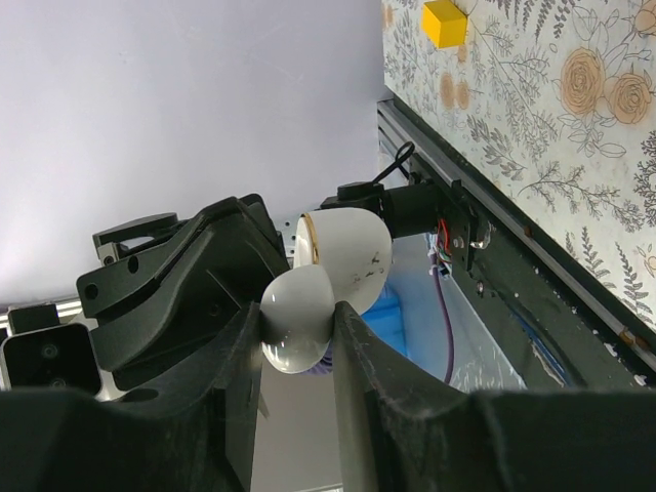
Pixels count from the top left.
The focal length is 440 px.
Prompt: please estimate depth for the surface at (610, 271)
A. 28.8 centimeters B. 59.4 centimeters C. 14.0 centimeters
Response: A. 28.8 centimeters

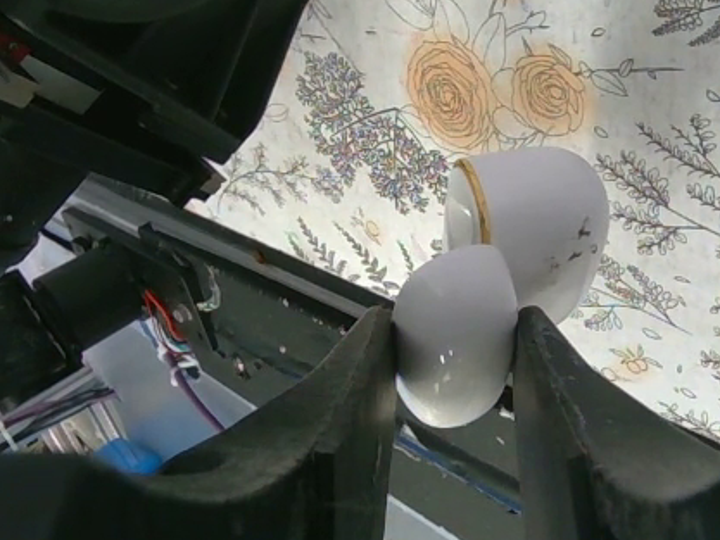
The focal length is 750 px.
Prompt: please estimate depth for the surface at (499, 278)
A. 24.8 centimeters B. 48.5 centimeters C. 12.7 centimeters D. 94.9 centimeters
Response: C. 12.7 centimeters

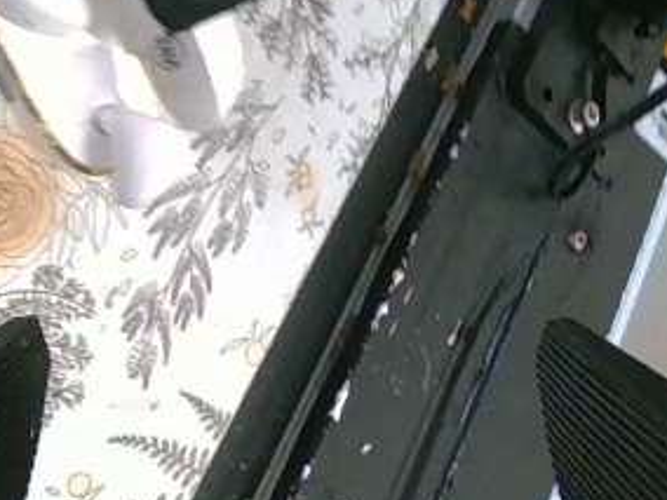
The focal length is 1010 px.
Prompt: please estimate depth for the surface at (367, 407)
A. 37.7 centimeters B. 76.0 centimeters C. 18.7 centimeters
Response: A. 37.7 centimeters

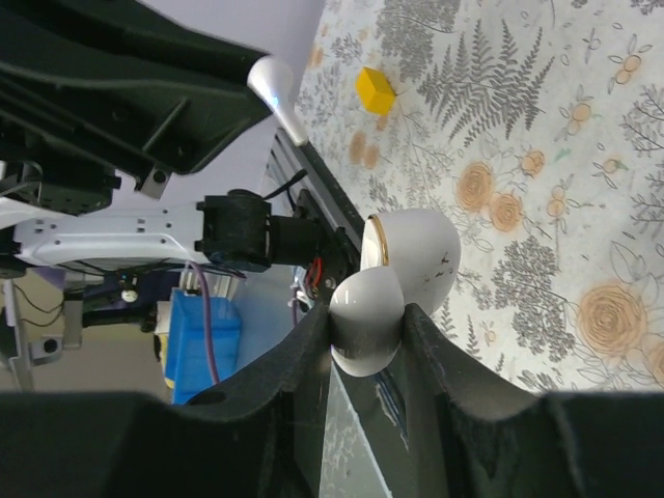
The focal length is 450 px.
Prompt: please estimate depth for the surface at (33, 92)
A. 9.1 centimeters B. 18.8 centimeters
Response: B. 18.8 centimeters

